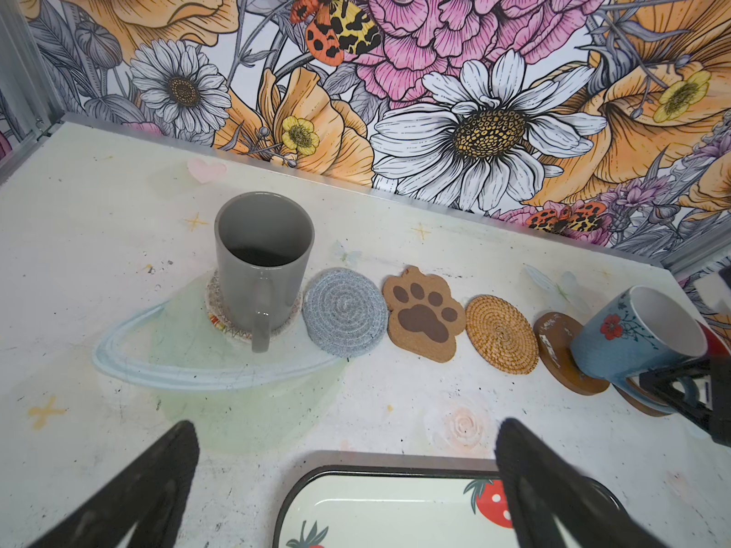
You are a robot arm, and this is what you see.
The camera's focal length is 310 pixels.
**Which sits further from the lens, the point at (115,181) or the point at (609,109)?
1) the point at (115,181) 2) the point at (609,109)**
2

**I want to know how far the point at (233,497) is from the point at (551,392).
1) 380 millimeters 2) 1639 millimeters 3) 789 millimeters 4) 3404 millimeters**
1

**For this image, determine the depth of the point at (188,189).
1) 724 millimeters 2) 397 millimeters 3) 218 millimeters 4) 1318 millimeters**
2

